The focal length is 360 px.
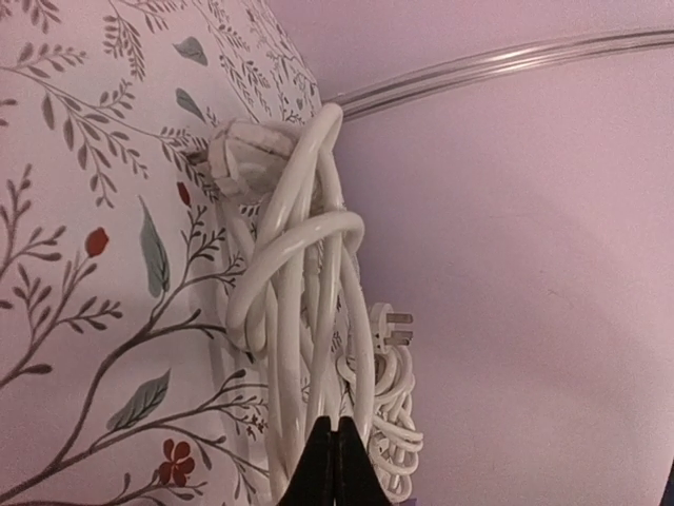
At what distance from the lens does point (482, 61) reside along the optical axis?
453 mm

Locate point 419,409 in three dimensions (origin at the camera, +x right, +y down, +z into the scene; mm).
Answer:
(106, 199, 404)

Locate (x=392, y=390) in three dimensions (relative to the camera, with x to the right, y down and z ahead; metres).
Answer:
(0.042, 0.103, 0.242)

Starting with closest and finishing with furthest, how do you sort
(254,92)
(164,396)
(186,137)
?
(164,396) < (186,137) < (254,92)

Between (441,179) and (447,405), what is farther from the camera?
(441,179)

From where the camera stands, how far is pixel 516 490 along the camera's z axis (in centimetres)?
34.5

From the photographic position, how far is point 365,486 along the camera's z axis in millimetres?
60

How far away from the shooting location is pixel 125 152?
0.338 ft

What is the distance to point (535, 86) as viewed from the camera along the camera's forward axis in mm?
446

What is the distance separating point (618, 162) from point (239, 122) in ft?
1.688

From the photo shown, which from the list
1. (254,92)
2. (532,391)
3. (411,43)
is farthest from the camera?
(411,43)

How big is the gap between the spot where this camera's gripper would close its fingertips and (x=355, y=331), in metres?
0.045

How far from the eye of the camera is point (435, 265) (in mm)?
439

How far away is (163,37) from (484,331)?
0.425 m

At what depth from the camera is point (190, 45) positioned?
0.157 m

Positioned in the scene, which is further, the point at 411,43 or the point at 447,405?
the point at 411,43

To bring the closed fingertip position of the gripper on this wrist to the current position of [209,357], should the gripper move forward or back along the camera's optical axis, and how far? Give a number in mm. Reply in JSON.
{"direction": "forward", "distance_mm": 27}

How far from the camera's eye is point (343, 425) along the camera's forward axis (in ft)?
0.279

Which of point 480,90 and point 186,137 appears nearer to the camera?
point 186,137

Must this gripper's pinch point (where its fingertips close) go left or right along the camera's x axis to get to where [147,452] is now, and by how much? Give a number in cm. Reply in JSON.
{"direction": "left", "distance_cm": 5.2}

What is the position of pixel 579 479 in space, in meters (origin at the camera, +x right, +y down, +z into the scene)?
(0.317, 0.298, 0.320)

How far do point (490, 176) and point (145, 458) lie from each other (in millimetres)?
473

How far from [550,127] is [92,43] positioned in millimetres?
526

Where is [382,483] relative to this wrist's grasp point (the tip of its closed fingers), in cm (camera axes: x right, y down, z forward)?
(3.9, 13.4, 14.9)

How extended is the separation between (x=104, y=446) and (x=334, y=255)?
9.8 cm

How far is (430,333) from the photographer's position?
420 mm

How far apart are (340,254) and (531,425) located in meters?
0.395
